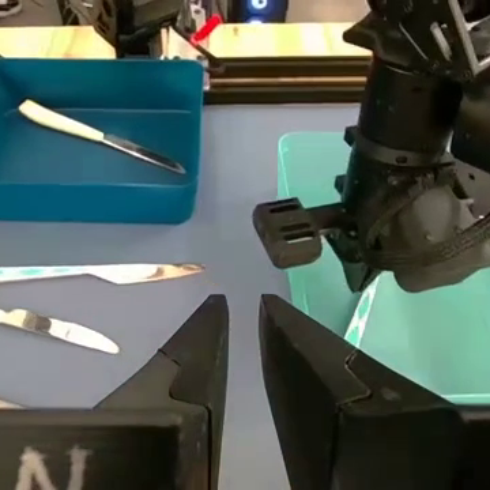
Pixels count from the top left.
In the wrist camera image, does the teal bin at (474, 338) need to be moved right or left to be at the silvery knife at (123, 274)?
Left.

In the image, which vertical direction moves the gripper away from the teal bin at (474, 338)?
Up.

